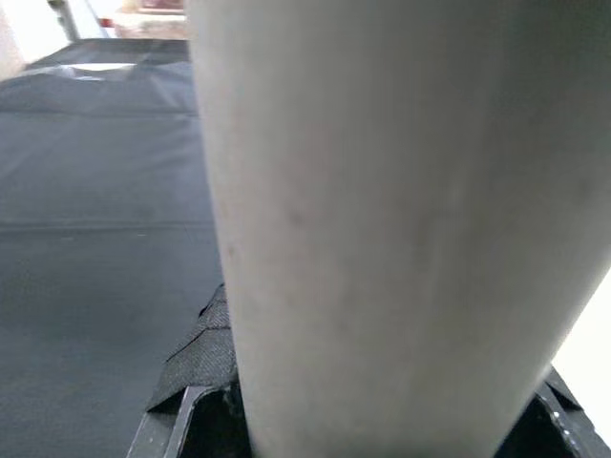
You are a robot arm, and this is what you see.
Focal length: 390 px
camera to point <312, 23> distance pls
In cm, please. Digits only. 4
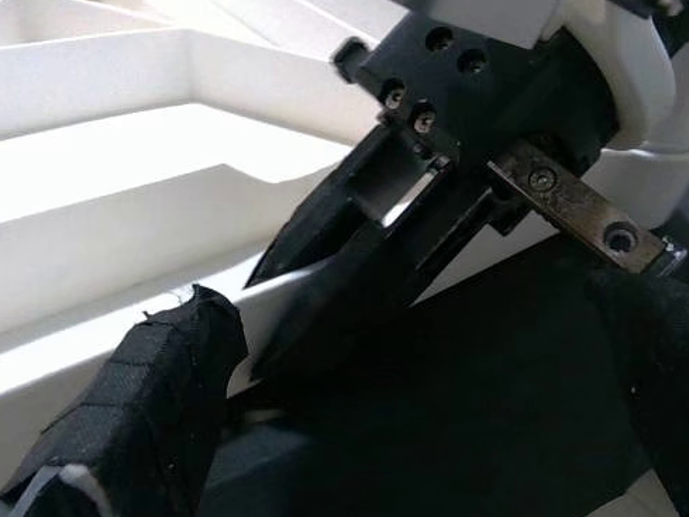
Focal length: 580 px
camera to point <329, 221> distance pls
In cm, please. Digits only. 14
